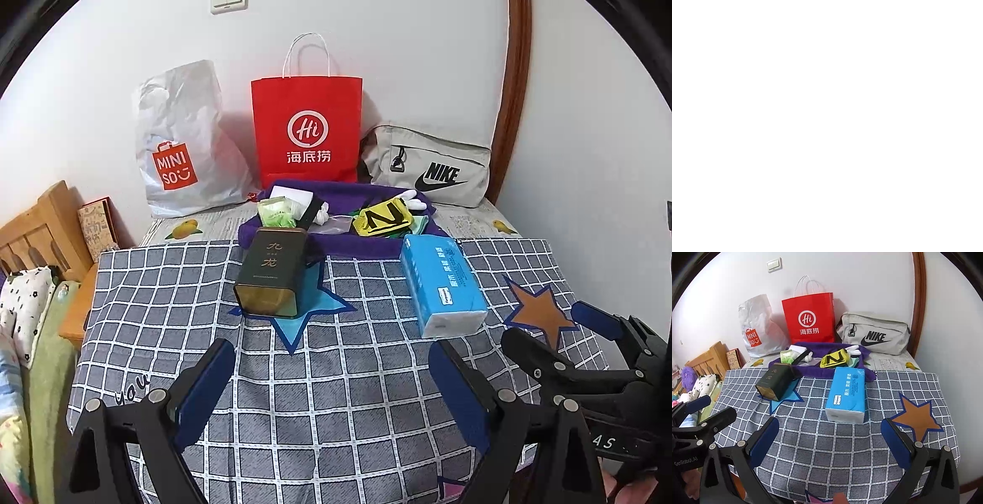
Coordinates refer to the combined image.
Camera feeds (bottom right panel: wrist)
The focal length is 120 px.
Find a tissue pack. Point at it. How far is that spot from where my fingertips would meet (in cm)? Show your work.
Where the fingertips would meet: at (830, 416), depth ~ 12.9 cm
Tissue pack: at (848, 395), depth ~ 27.3 cm
Forward = object depth - fingertip depth = 27.3 - 12.9 = 14.4 cm
Right of the fingertips ~ 4.1 cm
Down from the fingertips ~ -0.9 cm
Distance = sqrt(forward**2 + right**2 + down**2) = sqrt(14.4**2 + 4.1**2 + (-0.9)**2) = 15.0 cm
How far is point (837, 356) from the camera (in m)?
0.441
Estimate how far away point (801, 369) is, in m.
0.409
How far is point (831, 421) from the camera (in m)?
0.288
